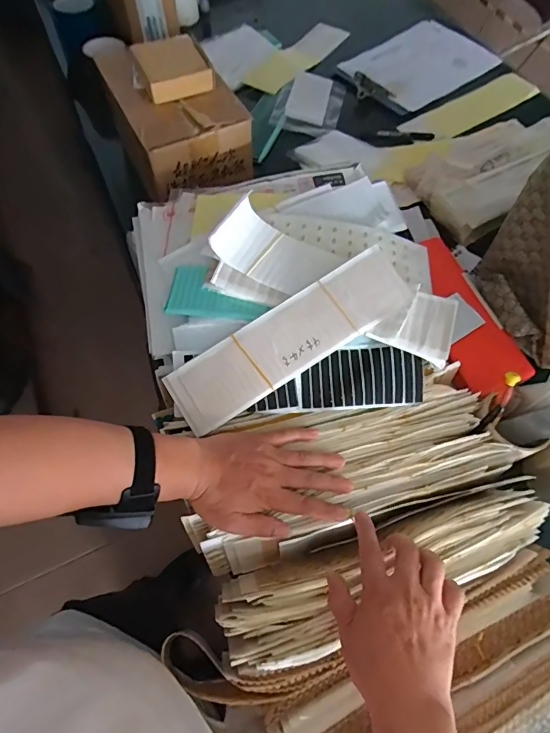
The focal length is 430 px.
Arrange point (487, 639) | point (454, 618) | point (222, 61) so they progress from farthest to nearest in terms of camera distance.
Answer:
1. point (222, 61)
2. point (487, 639)
3. point (454, 618)

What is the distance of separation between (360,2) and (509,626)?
1375mm

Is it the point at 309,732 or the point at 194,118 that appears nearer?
the point at 309,732

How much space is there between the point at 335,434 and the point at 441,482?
0.414 feet

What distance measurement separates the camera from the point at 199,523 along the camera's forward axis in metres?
0.465

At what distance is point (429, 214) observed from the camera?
2.442ft

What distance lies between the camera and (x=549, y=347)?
1.824 ft

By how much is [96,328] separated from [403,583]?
65.86 inches

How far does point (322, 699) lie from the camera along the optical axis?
15.70 inches

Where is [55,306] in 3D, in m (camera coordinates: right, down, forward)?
(-0.861, -0.234, 1.705)

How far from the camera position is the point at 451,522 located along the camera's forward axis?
463 mm

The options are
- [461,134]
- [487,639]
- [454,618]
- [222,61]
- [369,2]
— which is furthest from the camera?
[369,2]

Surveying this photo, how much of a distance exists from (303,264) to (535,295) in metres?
0.343

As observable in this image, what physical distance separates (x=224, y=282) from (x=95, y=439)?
242mm

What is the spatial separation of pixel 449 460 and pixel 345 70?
32.60 inches

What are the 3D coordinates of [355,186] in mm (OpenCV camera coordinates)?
(109, -243, 587)

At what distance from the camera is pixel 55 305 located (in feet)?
5.597

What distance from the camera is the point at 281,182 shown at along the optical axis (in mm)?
601

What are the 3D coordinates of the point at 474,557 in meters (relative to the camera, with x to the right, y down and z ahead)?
(0.205, 0.196, 0.447)

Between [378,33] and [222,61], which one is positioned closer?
[222,61]

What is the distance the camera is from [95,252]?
1704mm

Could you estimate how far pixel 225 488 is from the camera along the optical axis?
1.419ft

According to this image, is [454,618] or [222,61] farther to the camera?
[222,61]
